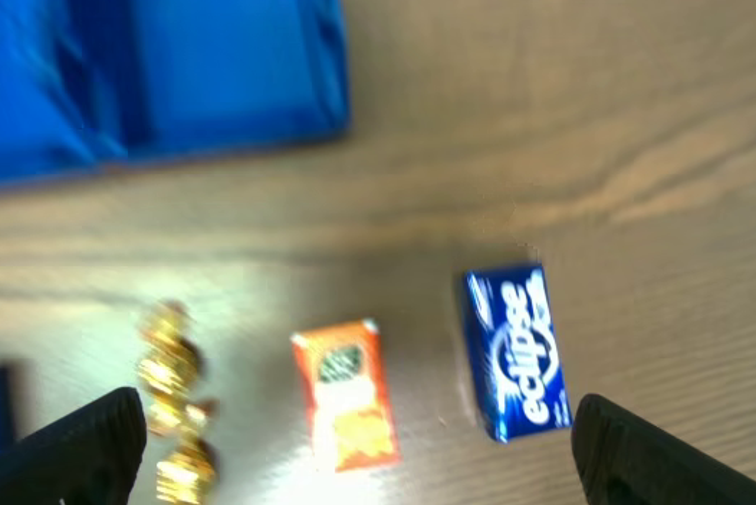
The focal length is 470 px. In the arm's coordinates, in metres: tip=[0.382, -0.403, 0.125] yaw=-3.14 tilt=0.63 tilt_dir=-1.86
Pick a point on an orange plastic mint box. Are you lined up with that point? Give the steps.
Orange plastic mint box: pixel (337, 350)
Where the gripper would land if lowered straight down: (311, 361)
Gap right in the image ≈ 0.011 m
Gap up in the image ≈ 0.005 m
Image right, in the arm's axes = (cos(yaw), sin(yaw)) = (cos(-3.14), sin(-3.14)) = (-1.000, -0.002)
Image up, in the arm's axes = (-sin(yaw), cos(yaw)) = (0.002, -1.000)
Move = gap right · image right + gap up · image up = 0.011 · (-1.000, -0.002) + 0.005 · (0.002, -1.000) = (-0.011, -0.005) m
Target = tip + move = (0.382, -0.403) + (-0.011, -0.005) = (0.371, -0.408) m
Length of the move = √((-0.011)² + (-0.005)²) = 0.012 m
Lined up (within 0.02 m)? 0.012 < 0.02, so yes
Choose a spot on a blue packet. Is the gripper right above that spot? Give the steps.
Blue packet: pixel (519, 384)
Where the gripper would land if lowered straight down: (311, 361)
Gap right in the image ≈ 0.094 m
Gap up in the image ≈ -0.009 m
Image right, in the arm's axes = (cos(yaw), sin(yaw)) = (cos(-3.14), sin(-3.14)) = (-1.000, -0.002)
Image up, in the arm's axes = (-sin(yaw), cos(yaw)) = (0.002, -1.000)
Move = gap right · image right + gap up · image up = 0.094 · (-1.000, -0.002) + (-0.009) · (0.002, -1.000) = (-0.094, 0.009) m
Target = tip + move = (0.382, -0.403) + (-0.094, 0.009) = (0.288, -0.394) m
Length of the move = √((-0.094)² + 0.009²) = 0.094 m
Lined up (within 0.02 m)? 0.094 ≥ 0.02, so no
